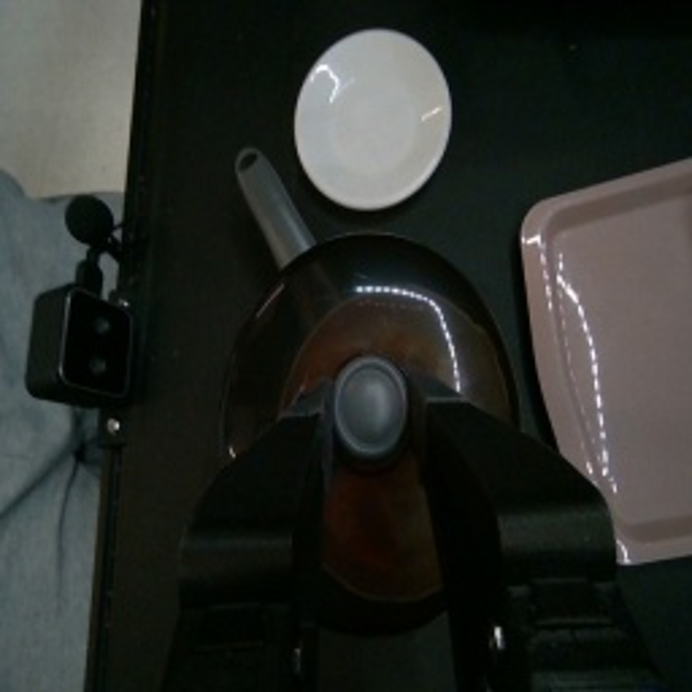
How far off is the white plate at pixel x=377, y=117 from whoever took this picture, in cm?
29 cm
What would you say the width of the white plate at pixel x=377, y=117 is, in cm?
10 cm
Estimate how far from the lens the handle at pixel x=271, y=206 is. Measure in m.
0.25 m
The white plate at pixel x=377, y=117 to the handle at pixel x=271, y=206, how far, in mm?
94 mm
